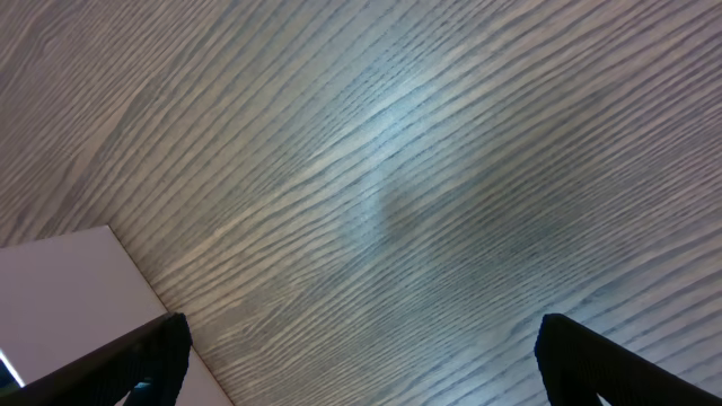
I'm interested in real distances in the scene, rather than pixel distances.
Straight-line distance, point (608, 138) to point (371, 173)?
roughly 14.0 centimetres
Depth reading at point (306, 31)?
It's about 24.1 centimetres away.
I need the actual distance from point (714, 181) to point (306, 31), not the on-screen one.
roughly 25.5 centimetres
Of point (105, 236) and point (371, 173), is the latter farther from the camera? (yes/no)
no
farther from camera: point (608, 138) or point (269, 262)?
Point (269, 262) is further.
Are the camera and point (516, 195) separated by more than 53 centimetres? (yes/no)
no
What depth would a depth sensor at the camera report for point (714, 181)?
It's about 19.9 centimetres away.
